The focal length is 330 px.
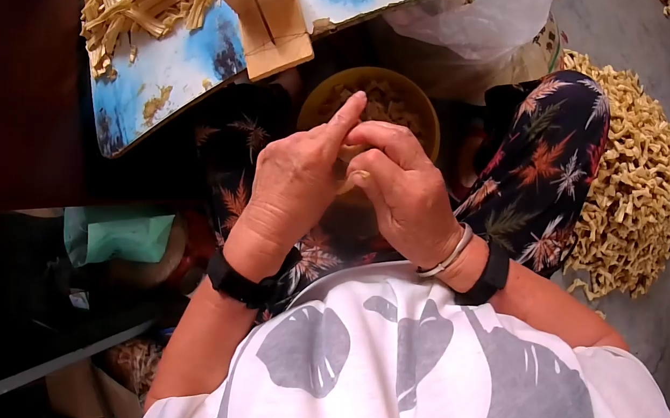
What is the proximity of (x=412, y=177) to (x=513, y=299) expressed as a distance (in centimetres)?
14.7

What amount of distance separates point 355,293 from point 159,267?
2.227 feet

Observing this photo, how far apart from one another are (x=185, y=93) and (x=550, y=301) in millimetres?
456

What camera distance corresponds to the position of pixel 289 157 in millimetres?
270

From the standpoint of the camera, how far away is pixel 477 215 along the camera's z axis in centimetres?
40.4

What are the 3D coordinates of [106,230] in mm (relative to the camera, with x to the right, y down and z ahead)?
(-462, 32, 555)

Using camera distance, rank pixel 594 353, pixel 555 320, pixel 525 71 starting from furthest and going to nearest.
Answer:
pixel 525 71 → pixel 555 320 → pixel 594 353

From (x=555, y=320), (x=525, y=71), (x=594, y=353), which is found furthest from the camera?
(x=525, y=71)

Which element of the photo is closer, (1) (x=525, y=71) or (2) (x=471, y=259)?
(2) (x=471, y=259)

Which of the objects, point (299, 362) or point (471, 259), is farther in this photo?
point (471, 259)

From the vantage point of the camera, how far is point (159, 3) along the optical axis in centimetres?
34.2

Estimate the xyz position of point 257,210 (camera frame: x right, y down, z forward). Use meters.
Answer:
(-0.065, 0.001, 0.277)

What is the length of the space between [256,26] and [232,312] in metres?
0.303

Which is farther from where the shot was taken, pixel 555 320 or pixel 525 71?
pixel 525 71

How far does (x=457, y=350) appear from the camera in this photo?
0.642 ft

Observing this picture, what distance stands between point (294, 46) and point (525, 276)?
325 millimetres

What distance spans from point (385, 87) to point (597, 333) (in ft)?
1.701

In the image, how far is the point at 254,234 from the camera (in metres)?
0.271

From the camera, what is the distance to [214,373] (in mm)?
256

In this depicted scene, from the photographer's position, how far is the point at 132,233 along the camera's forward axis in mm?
630

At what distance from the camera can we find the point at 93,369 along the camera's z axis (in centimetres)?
53.2

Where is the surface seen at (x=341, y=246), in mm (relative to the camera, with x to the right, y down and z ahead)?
(9, 53, 465)

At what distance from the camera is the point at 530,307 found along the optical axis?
0.258 metres
